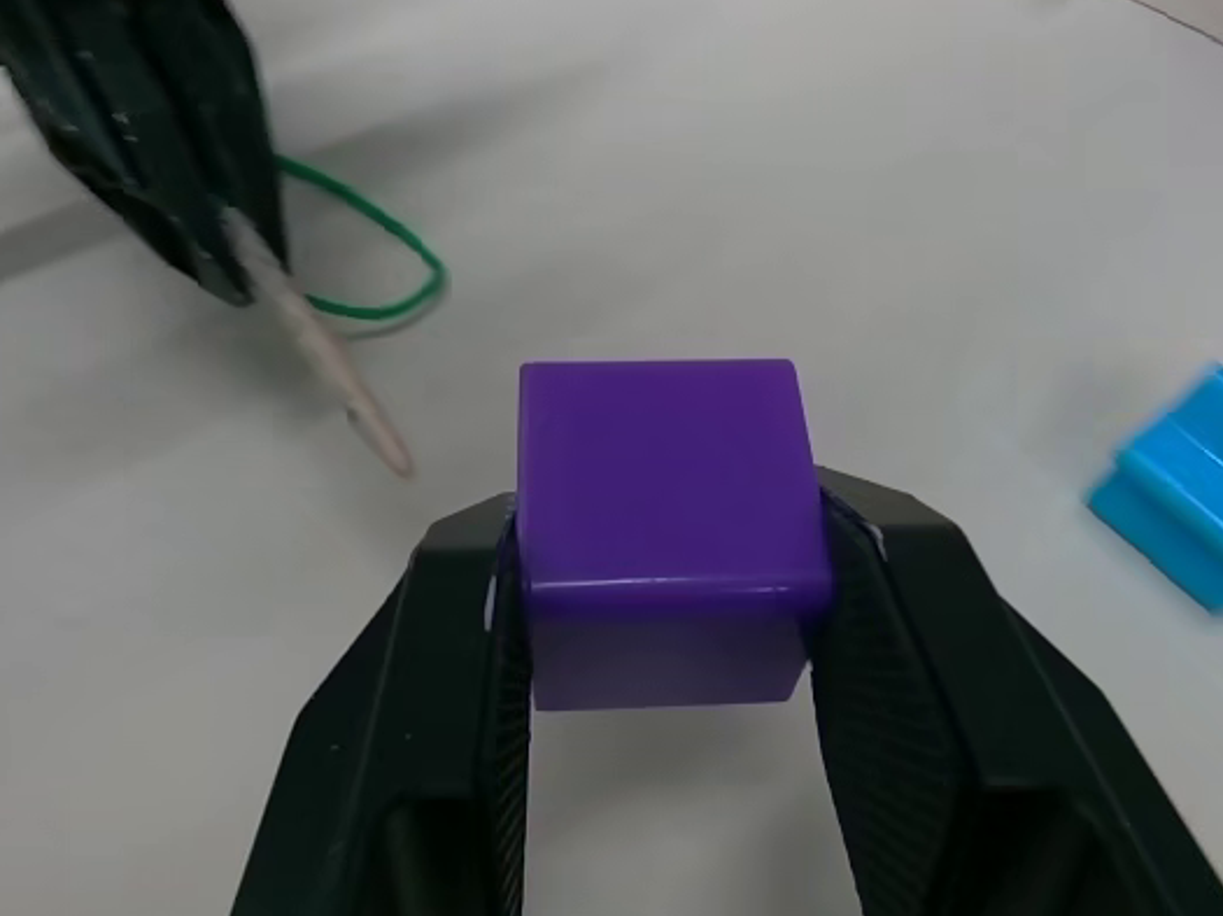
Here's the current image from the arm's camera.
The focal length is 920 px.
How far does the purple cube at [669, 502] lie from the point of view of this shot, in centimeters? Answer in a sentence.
The purple cube at [669, 502] sits 8.4 cm from the camera.
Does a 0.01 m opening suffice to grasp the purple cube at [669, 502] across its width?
Nope.
